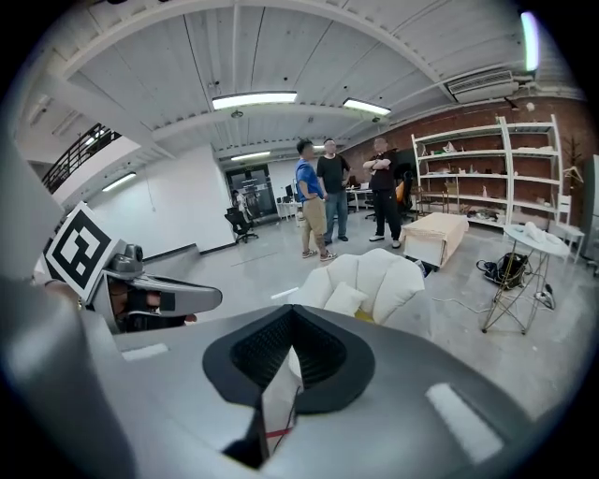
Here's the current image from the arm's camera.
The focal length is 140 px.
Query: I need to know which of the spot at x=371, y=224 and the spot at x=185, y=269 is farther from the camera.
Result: The spot at x=371, y=224.
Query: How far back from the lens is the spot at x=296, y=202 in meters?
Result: 3.84 metres.
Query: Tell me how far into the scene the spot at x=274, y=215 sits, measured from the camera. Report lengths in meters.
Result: 5.78 metres.
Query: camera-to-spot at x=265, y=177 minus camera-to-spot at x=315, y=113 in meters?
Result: 2.86 metres.
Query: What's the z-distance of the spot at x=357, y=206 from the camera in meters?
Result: 4.76 metres.
